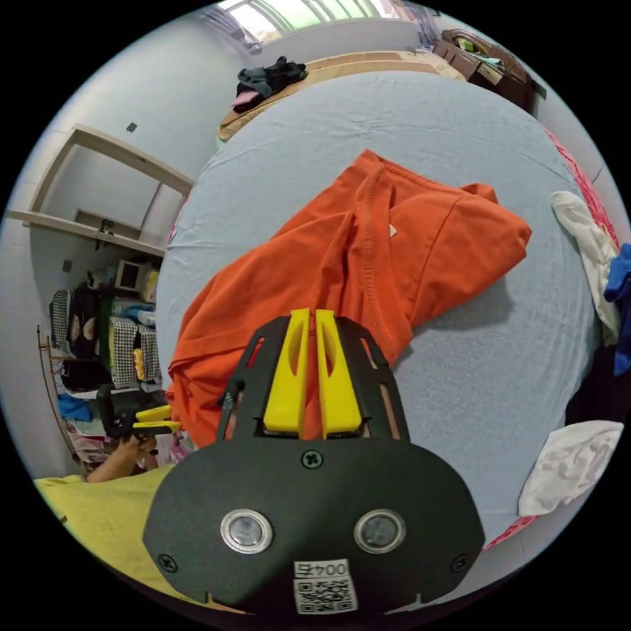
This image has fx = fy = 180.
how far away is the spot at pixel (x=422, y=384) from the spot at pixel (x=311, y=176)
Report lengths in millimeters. It comes to 430 mm.
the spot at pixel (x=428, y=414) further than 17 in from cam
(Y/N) N.
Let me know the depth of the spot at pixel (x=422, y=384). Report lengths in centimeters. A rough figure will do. I'd estimate 22 cm.
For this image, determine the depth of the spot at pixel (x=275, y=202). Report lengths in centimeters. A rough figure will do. It's 34 cm away.
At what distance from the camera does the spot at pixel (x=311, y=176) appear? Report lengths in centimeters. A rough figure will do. Estimated at 32 cm.
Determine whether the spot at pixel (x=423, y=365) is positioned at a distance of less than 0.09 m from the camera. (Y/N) N.
